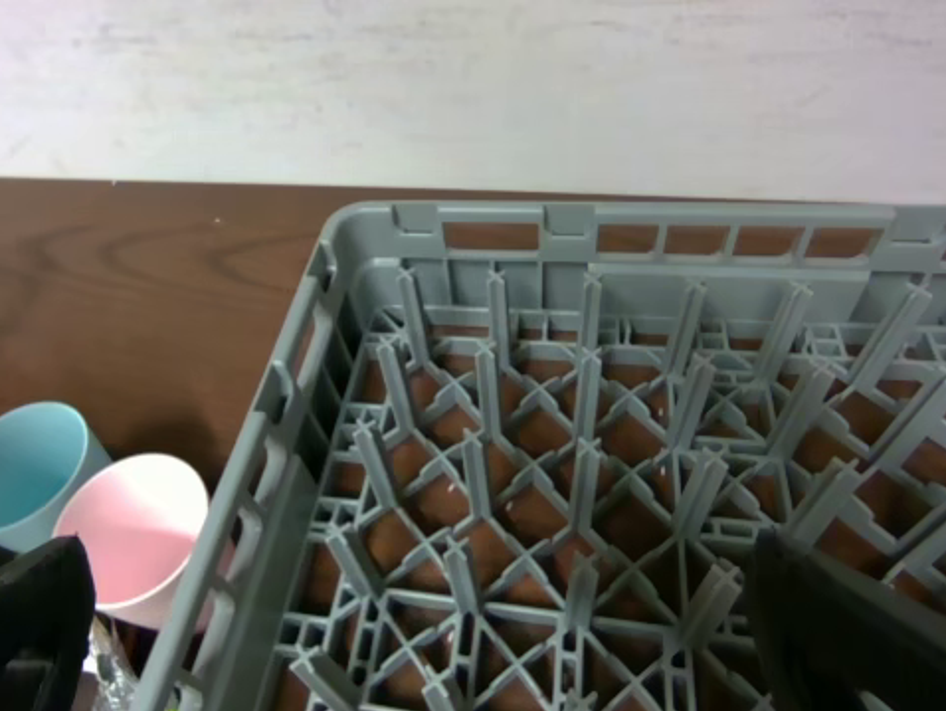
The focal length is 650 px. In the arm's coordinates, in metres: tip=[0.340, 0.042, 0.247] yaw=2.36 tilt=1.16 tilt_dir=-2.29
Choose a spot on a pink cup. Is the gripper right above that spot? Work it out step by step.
Pink cup: at (133, 513)
Spot straight below the gripper: below the image
Error right in the image ≈ -0.176 m
Error up in the image ≈ 0.117 m
Image right, in the arm's axes = (cos(yaw), sin(yaw)) = (cos(2.36), sin(2.36)) = (-0.710, 0.704)
Image up, in the arm's axes = (-sin(yaw), cos(yaw)) = (-0.704, -0.710)
Move = error right * image right + error up * image up = -0.176 * (-0.710, 0.704) + 0.117 * (-0.704, -0.710) = (0.043, -0.207) m
New position = tip + move = (0.340, 0.042) + (0.043, -0.207) = (0.383, -0.165) m
Length of the move = sqrt(0.043^2 + (-0.207)^2) = 0.211 m
Lined up (within 0.02 m)? 0.211 >= 0.02, so no
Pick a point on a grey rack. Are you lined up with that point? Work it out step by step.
Grey rack: at (555, 379)
Spot straight below the gripper: below the image
Error right in the image ≈ 0.049 m
Error up in the image ≈ 0.215 m
Image right, in the arm's axes = (cos(yaw), sin(yaw)) = (cos(2.36), sin(2.36)) = (-0.710, 0.704)
Image up, in the arm's axes = (-sin(yaw), cos(yaw)) = (-0.704, -0.710)
Move = error right * image right + error up * image up = 0.049 * (-0.710, 0.704) + 0.215 * (-0.704, -0.710) = (-0.186, -0.118) m
New position = tip + move = (0.340, 0.042) + (-0.186, -0.118) = (0.154, -0.076) m
Length of the move = sqrt((-0.186)^2 + (-0.118)^2) = 0.220 m
Lined up (within 0.02 m)? 0.220 >= 0.02, so no
